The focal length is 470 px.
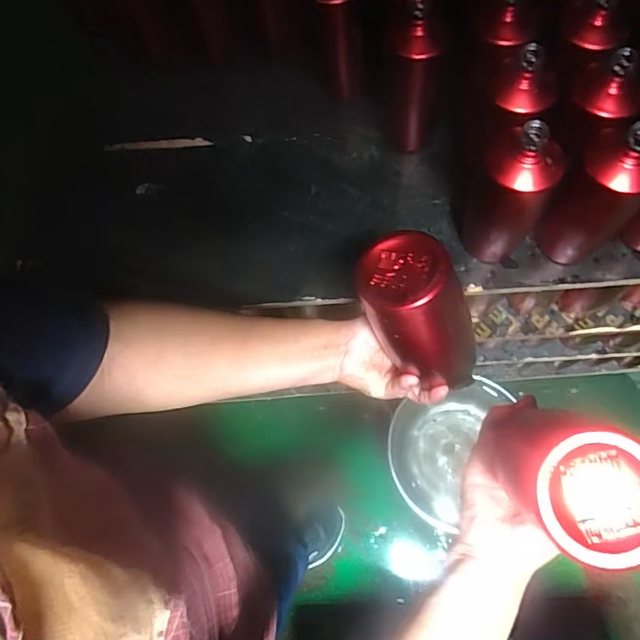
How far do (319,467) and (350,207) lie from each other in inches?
32.20

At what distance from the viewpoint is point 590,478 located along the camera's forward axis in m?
0.25

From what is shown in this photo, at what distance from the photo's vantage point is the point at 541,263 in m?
0.57

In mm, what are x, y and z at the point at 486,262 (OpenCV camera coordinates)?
(214, -74, 583)

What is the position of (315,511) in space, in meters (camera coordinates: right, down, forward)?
(-0.006, 0.460, 1.190)

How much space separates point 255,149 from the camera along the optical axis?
2.266 ft

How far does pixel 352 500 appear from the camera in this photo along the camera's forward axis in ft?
3.93

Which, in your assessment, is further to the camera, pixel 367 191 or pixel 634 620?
pixel 634 620

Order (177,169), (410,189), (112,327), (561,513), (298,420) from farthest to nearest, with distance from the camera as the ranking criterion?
1. (298,420)
2. (177,169)
3. (410,189)
4. (112,327)
5. (561,513)

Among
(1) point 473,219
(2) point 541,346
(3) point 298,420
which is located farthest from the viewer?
(3) point 298,420

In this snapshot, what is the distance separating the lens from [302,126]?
27.78 inches

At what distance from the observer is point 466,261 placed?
22.94 inches

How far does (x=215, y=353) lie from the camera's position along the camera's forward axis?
1.349ft

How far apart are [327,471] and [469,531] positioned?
900 millimetres

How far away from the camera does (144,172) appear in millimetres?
695

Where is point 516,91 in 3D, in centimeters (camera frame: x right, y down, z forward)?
(20.4, -23.7, 45.4)

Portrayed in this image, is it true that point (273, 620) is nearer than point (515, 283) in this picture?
No

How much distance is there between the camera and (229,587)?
0.49 meters

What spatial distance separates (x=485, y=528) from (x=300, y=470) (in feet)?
3.02

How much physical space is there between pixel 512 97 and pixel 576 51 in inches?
4.48

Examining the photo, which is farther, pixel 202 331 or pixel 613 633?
pixel 613 633

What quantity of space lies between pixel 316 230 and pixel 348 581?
908 mm

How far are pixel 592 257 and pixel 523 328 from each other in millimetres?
231
